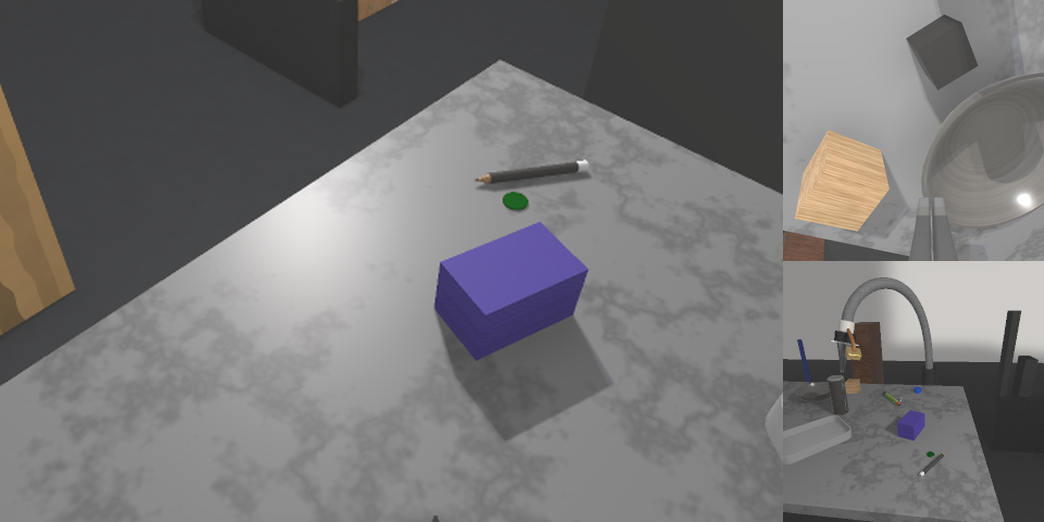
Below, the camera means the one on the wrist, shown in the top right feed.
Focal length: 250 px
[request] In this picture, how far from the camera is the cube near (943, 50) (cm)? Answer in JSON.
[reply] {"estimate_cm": 16}
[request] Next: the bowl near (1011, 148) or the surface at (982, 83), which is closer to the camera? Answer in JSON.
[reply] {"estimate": "surface at (982, 83)"}
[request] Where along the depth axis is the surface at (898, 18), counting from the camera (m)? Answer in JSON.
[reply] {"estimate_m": 0.18}
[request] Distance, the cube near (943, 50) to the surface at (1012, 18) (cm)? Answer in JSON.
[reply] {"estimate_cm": 8}
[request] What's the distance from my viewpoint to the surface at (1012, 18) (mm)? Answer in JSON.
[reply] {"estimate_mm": 195}
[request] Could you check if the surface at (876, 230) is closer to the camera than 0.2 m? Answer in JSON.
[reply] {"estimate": false}
